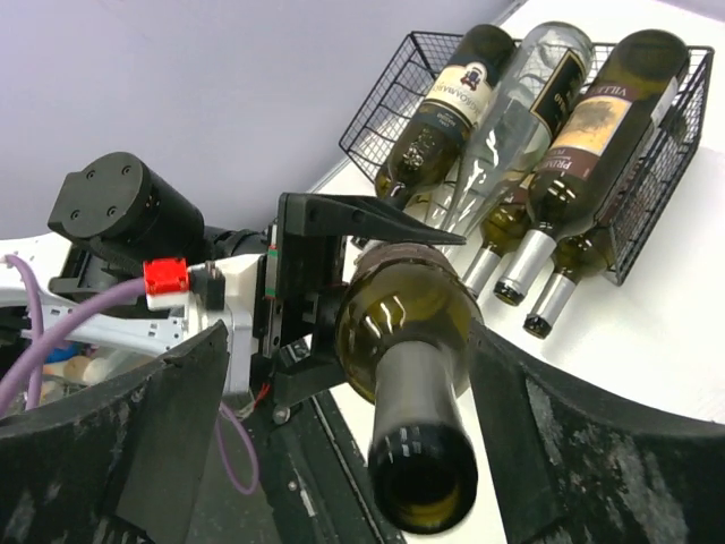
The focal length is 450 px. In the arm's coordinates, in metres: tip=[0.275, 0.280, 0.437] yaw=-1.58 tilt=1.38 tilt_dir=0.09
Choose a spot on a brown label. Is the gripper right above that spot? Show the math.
Brown label: pixel (578, 147)
Going straight down, the gripper lands at: (542, 451)
Error right in the picture ≈ 0.103 m
Error up in the picture ≈ 0.233 m
Picture right, in the arm's axes = (cos(yaw), sin(yaw)) = (cos(-1.58), sin(-1.58)) = (-0.009, -1.000)
Picture up, in the arm's axes = (-sin(yaw), cos(yaw)) = (1.000, -0.009)
Move = error right × picture right + error up × picture up = 0.103 × (-0.009, -1.000) + 0.233 × (1.000, -0.009) = (0.232, -0.105) m
Target = tip + move = (0.275, 0.280) + (0.232, -0.105) = (0.507, 0.175) m
Length of the move = √(0.232² + (-0.105)²) = 0.255 m
Lined up (within 0.02 m)? 0.255 ≥ 0.02, so no
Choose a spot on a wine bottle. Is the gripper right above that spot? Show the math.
Wine bottle: pixel (436, 133)
Going straight down, the gripper lands at: (542, 451)
Error right in the picture ≈ -0.029 m
Error up in the picture ≈ 0.326 m
Picture right, in the arm's axes = (cos(yaw), sin(yaw)) = (cos(-1.58), sin(-1.58)) = (-0.009, -1.000)
Picture up, in the arm's axes = (-sin(yaw), cos(yaw)) = (1.000, -0.009)
Move = error right × picture right + error up × picture up = -0.029 × (-0.009, -1.000) + 0.326 × (1.000, -0.009) = (0.326, 0.026) m
Target = tip + move = (0.275, 0.280) + (0.326, 0.026) = (0.601, 0.306) m
Length of the move = √(0.326² + 0.026²) = 0.327 m
Lined up (within 0.02 m)? 0.327 ≥ 0.02, so no
